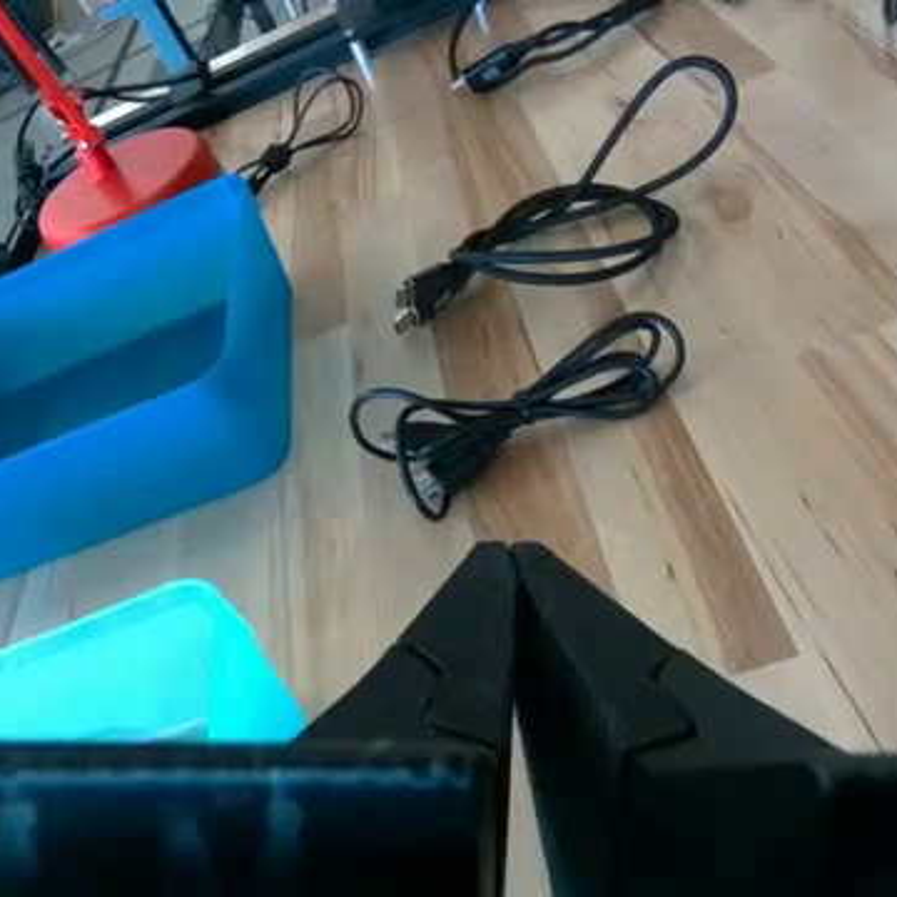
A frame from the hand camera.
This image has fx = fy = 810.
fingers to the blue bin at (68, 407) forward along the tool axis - 14 inches
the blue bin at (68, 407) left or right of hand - left
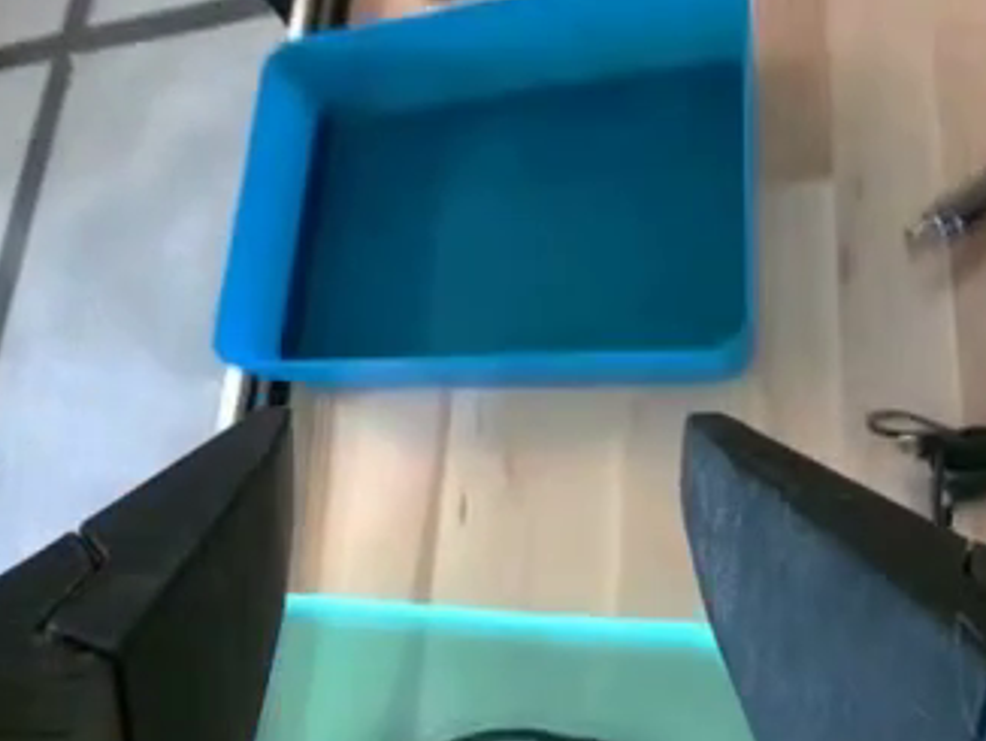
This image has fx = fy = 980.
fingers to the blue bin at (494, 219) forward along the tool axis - 16 inches
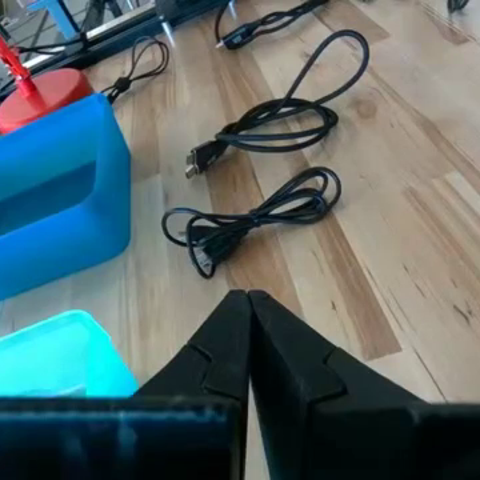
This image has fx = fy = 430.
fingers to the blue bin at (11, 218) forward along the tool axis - 15 inches
